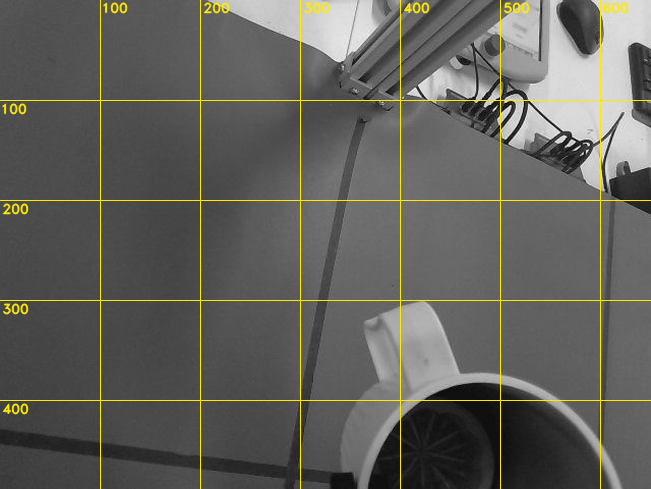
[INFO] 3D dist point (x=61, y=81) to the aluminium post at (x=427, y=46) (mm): 306
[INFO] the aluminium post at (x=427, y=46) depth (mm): 410
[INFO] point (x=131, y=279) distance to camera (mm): 380
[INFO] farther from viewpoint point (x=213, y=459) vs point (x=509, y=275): point (x=509, y=275)
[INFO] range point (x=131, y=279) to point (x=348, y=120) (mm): 264
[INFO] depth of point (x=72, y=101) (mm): 384
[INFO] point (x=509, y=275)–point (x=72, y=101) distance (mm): 478
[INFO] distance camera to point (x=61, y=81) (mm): 382
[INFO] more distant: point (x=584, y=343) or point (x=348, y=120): point (x=584, y=343)
